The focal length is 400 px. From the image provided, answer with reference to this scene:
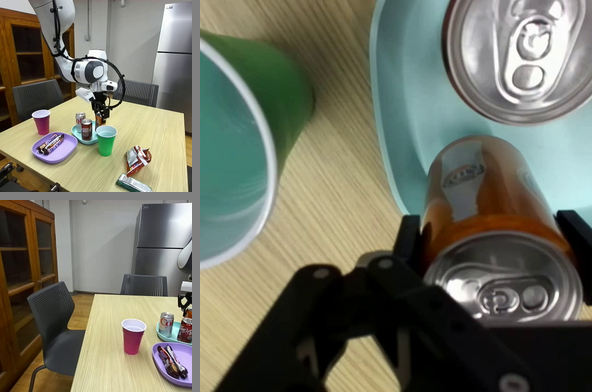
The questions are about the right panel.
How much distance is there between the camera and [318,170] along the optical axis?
26.2cm

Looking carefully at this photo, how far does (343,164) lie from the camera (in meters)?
0.26

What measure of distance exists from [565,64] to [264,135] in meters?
0.10

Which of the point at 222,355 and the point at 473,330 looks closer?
the point at 473,330

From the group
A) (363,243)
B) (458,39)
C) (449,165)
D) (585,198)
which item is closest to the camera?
(458,39)

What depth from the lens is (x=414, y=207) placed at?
242 millimetres

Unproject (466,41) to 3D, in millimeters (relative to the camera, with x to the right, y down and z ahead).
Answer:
(22, -49, 125)

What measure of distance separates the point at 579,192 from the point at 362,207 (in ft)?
0.47

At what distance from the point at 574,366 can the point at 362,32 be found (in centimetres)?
20.1

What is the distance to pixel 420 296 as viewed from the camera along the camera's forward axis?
0.310ft

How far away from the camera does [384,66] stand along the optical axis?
0.693 ft

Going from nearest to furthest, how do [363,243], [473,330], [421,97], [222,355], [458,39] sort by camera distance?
[473,330] → [458,39] → [421,97] → [363,243] → [222,355]

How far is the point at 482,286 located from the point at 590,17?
3.59 inches

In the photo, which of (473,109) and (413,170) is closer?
(473,109)

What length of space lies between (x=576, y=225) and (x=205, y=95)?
0.671 ft

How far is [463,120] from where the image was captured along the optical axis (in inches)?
9.47

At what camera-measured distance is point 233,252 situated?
14.7 cm

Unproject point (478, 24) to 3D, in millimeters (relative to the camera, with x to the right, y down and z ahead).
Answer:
(26, -54, 123)

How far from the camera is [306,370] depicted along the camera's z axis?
0.08 m

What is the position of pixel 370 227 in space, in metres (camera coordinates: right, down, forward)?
(-0.017, 0.021, 0.277)

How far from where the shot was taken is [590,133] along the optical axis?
239 millimetres

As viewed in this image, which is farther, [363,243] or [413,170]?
[363,243]
